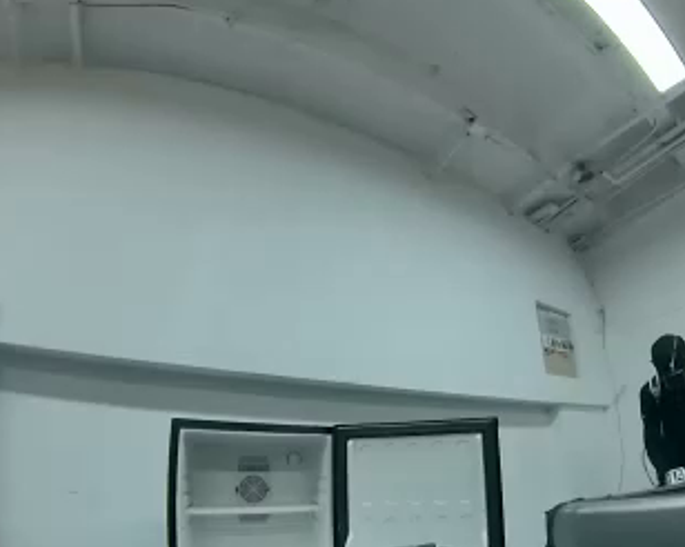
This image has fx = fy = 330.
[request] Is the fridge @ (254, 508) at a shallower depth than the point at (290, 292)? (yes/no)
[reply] Yes
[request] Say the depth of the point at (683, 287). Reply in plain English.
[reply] That's 5.8 ft.
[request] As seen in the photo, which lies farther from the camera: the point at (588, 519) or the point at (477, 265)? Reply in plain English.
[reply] The point at (477, 265) is farther.
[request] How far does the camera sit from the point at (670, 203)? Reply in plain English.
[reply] Around 6.8 ft.
